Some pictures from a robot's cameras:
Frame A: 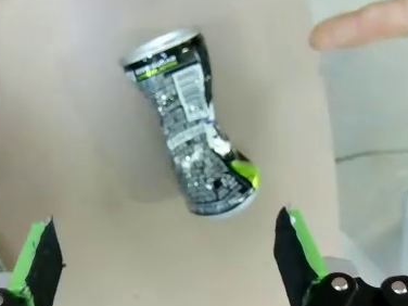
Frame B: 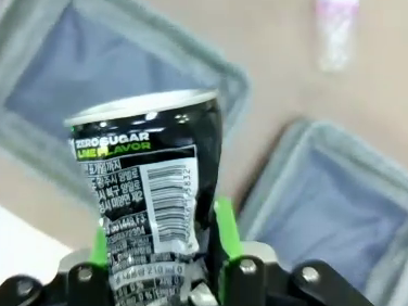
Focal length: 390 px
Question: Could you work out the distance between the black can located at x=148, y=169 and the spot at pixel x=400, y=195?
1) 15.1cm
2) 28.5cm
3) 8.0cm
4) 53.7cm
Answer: 4

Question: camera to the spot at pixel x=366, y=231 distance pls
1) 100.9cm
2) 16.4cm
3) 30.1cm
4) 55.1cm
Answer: 4

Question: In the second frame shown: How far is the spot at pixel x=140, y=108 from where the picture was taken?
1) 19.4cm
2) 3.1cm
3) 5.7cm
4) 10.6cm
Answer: 4

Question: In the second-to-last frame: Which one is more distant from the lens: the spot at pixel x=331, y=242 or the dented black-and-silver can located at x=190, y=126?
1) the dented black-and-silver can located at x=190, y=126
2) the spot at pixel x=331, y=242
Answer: 2

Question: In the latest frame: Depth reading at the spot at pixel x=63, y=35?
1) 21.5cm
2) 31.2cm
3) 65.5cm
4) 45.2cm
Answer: 4

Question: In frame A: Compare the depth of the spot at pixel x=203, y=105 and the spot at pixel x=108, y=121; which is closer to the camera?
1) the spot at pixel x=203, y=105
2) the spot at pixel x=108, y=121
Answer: 1

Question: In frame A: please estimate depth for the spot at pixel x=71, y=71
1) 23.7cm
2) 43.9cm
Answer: 1

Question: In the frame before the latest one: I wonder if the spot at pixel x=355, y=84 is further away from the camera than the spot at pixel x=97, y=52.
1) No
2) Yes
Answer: 2

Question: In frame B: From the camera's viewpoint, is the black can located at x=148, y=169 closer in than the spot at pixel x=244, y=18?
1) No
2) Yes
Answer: 2

